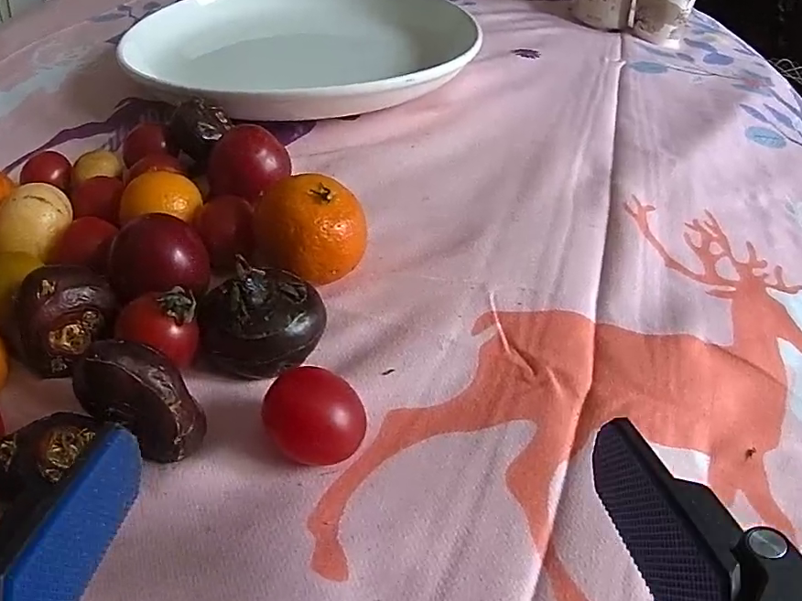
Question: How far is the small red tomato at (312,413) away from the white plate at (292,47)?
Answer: 0.336m

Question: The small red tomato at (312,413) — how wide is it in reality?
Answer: 0.027m

